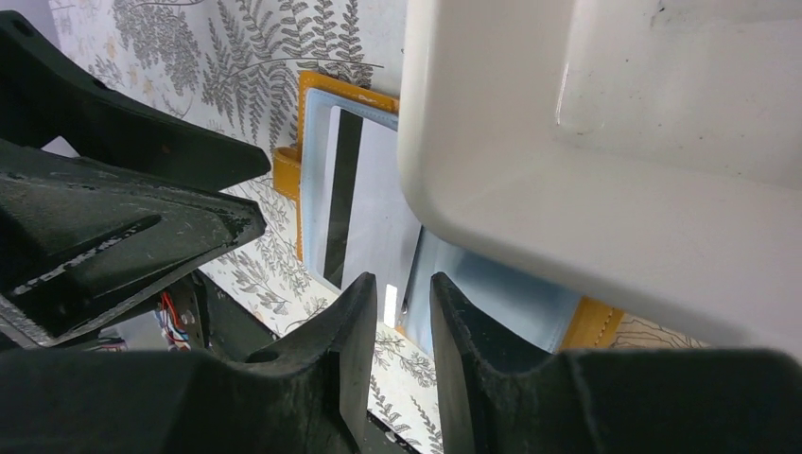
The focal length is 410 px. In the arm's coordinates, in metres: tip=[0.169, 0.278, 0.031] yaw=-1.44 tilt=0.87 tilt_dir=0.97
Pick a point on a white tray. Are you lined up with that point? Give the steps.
White tray: pixel (600, 130)
Going straight down, the gripper lands at: (426, 269)
Error right in the image ≈ 0.055 m
Error up in the image ≈ 0.056 m
Image right, in the arm's axes = (cos(yaw), sin(yaw)) = (cos(-1.44), sin(-1.44)) = (0.130, -0.991)
Image up, in the arm's axes = (-sin(yaw), cos(yaw)) = (0.991, 0.130)
Move = error right · image right + error up · image up = 0.055 · (0.130, -0.991) + 0.056 · (0.991, 0.130) = (0.063, -0.047) m
Goal = tip + move = (0.169, 0.278) + (0.063, -0.047) = (0.232, 0.231) m
Distance to move = √(0.063² + (-0.047)²) = 0.079 m
Lined up (within 0.02 m)? 0.079 ≥ 0.02, so no
